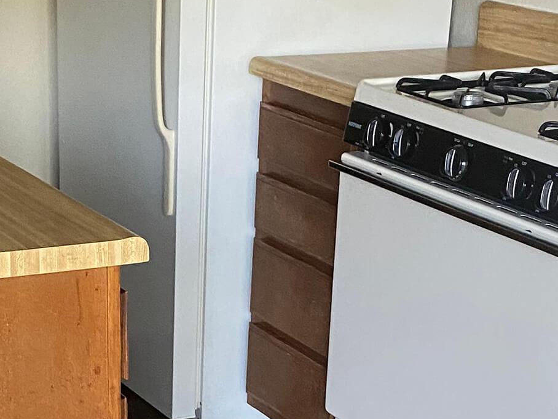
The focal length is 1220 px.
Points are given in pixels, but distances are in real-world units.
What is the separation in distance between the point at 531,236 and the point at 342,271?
56cm

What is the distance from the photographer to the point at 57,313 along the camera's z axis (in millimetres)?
1525

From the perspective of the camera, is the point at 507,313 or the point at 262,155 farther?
the point at 262,155

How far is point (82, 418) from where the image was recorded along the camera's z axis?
1588 mm

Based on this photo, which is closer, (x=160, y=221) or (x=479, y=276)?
(x=479, y=276)

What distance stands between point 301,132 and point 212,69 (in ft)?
0.84

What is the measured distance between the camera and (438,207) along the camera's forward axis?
2.16 metres

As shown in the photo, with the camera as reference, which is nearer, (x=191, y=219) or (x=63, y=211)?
(x=63, y=211)

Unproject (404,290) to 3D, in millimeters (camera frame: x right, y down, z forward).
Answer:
(229, 148, 2286)

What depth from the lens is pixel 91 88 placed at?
3130mm

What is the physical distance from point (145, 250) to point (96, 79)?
1632mm

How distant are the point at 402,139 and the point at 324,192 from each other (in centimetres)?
40

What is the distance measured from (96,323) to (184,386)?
1.41 meters

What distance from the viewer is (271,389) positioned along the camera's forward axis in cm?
288

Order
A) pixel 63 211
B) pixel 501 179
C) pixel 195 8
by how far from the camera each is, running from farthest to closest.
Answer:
pixel 195 8 > pixel 501 179 > pixel 63 211

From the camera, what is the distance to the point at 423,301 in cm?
224

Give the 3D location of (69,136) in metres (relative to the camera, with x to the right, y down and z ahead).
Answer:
(-0.57, -0.20, 3.32)

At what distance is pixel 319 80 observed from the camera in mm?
2557

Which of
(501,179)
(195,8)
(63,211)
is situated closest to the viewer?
(63,211)

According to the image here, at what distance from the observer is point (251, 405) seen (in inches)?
118

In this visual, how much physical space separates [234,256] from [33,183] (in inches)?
46.2

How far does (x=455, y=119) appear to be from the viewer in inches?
84.5

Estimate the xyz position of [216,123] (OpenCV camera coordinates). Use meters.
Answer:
(-0.14, -0.19, 2.78)
